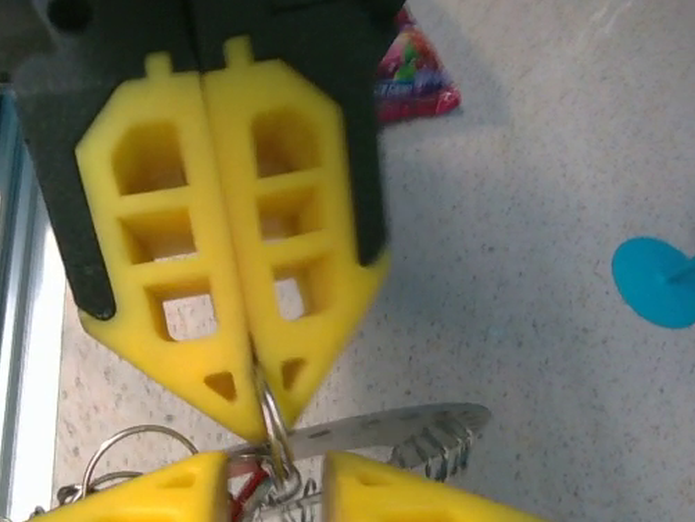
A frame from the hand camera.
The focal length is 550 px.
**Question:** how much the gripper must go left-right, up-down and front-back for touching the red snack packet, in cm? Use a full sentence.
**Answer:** The move that takes the tool tip to the red snack packet, in its own frame, is 11.1 cm to the right, 1.8 cm up and 37.4 cm forward.

